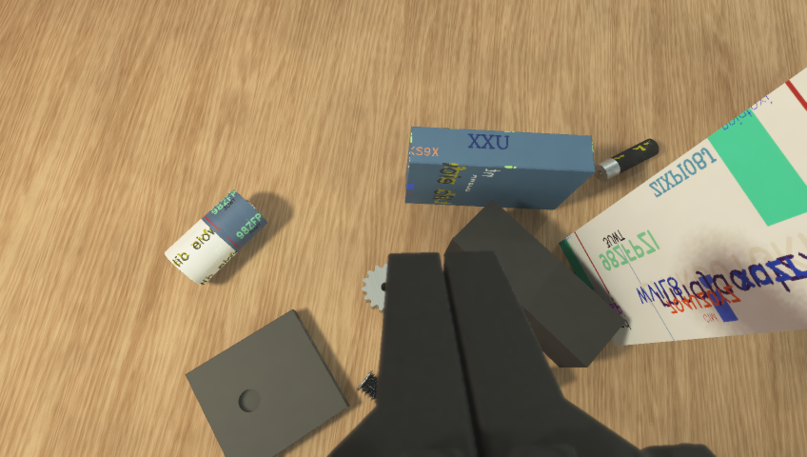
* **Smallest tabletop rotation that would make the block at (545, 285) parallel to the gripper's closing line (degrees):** 47
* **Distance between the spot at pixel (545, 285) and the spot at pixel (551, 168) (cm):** 7.2
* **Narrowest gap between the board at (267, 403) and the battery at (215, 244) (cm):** 4.6
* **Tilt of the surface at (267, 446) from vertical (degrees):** 90
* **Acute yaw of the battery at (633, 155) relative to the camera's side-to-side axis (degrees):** 28
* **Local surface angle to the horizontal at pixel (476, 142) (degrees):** 0
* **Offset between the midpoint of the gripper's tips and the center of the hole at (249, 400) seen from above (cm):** 10.1
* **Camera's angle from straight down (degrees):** 17
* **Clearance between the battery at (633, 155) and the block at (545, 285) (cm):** 9.1
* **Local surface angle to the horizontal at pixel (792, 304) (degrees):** 90
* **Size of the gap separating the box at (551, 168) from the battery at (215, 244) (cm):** 10.0
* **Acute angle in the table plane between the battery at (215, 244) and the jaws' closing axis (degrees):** 47
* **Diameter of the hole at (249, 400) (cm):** 1.4
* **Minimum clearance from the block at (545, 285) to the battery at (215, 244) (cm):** 12.7
